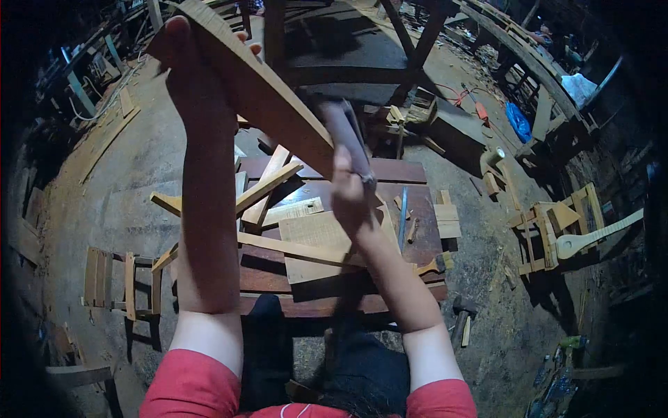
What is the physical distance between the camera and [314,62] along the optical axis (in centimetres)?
109.0

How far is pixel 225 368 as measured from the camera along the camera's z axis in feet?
0.466

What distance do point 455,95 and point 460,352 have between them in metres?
1.584

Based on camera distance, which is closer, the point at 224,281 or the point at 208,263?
the point at 208,263

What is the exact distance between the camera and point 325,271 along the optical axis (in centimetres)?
52.0

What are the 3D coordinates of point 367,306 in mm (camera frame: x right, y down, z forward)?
(91, 259, 553)

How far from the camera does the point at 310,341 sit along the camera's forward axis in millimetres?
581

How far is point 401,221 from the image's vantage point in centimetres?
66.1

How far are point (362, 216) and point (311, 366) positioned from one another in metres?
0.570

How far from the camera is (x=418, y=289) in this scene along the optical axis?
278 mm

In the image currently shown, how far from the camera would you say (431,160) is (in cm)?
91.9

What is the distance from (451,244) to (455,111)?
65.1 centimetres

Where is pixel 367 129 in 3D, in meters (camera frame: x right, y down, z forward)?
(0.142, -0.365, 0.867)

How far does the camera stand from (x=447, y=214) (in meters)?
0.741

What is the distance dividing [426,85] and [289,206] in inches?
50.90

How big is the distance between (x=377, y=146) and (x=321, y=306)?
2.226 ft

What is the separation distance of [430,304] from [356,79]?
117.8 centimetres

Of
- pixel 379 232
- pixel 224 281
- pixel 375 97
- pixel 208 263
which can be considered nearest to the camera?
pixel 208 263

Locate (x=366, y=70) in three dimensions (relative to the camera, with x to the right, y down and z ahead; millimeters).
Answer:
(187, -866, 1071)

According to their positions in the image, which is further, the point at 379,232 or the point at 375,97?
the point at 375,97

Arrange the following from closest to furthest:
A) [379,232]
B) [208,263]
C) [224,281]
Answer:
[208,263]
[224,281]
[379,232]

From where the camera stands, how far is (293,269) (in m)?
0.511
